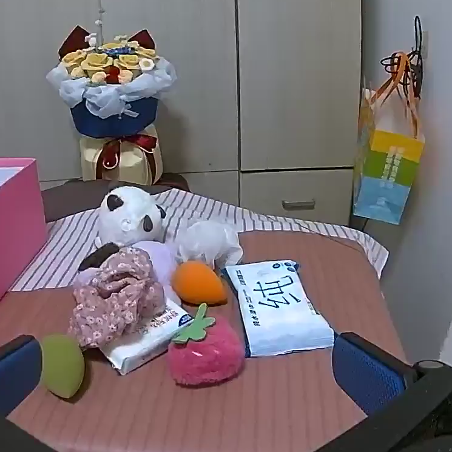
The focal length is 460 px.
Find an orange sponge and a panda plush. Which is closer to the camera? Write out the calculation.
Orange sponge: pixel (197, 284), depth ≈ 42.8 cm
Panda plush: pixel (128, 217), depth ≈ 49.6 cm
Comparison: 42.8 < 49.6
Closer: orange sponge
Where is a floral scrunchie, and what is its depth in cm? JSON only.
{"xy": [115, 300], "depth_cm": 35.2}
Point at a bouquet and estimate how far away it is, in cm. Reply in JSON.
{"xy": [113, 99], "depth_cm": 88.8}
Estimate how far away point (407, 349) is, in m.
0.89
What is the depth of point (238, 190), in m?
1.29
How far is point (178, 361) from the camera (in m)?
0.33
